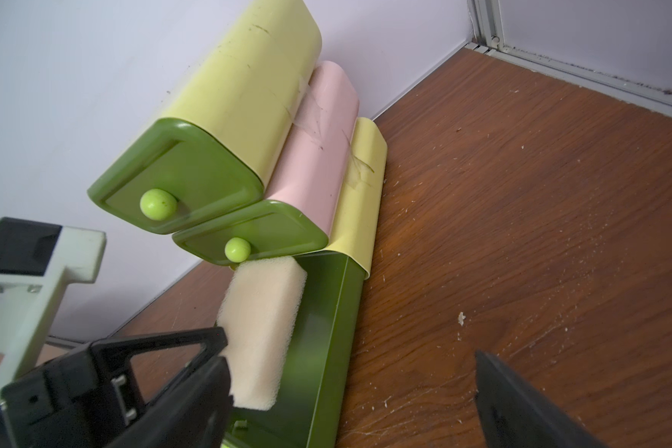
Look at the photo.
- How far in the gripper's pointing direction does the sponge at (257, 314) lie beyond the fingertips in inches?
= 4.6
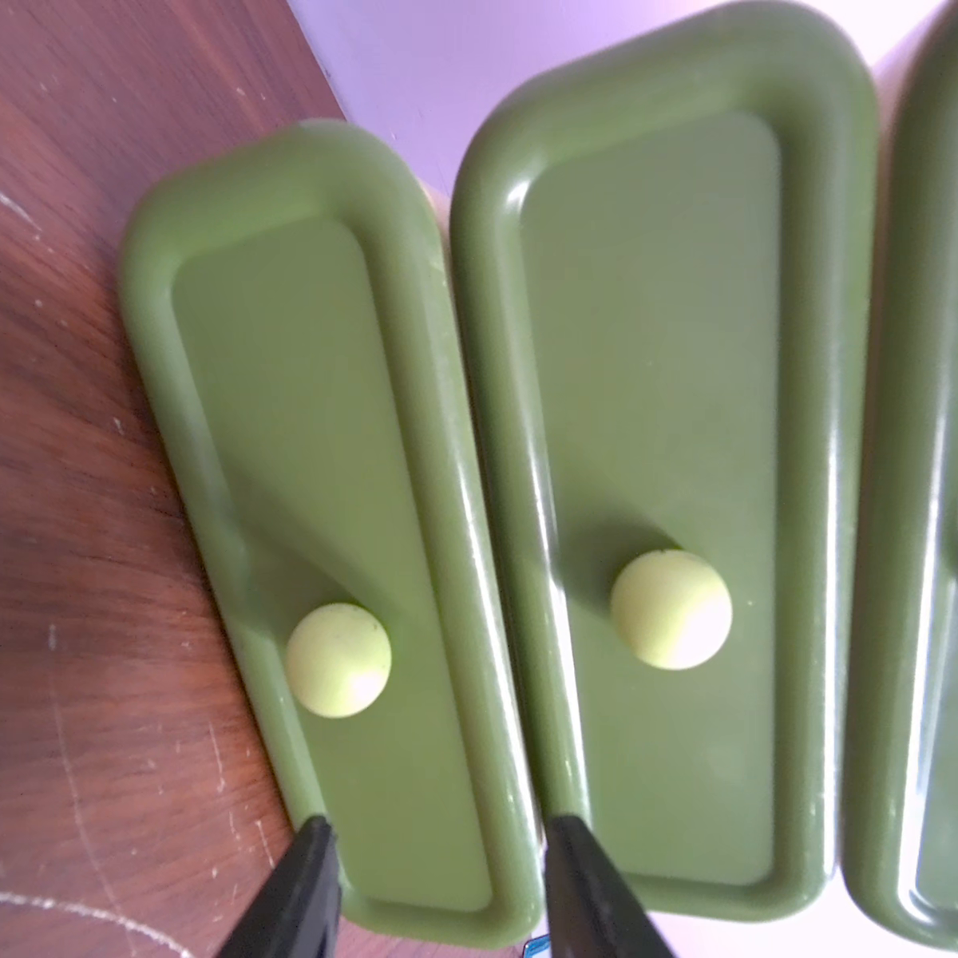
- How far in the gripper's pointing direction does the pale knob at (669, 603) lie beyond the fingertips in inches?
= 1.1
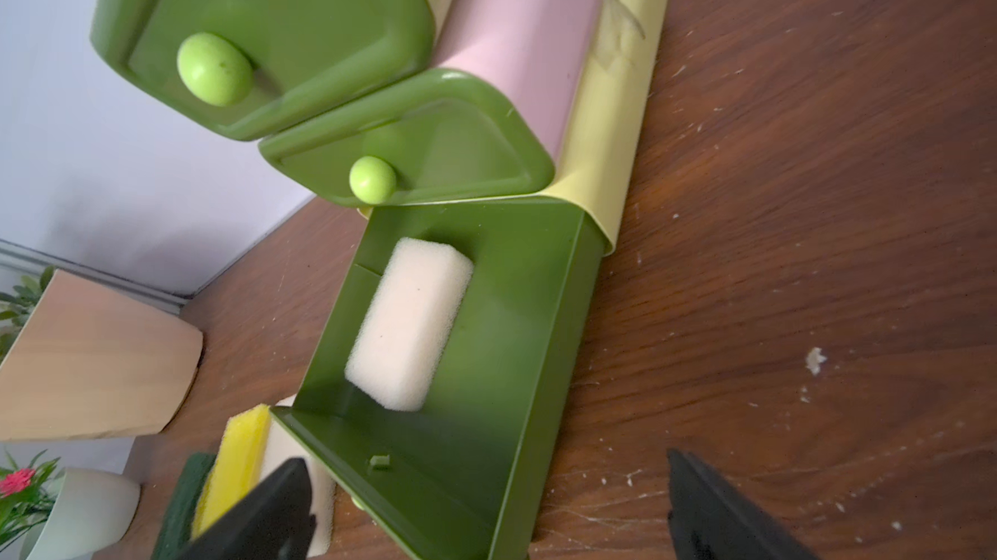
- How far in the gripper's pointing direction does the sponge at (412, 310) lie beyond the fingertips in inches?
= 6.9
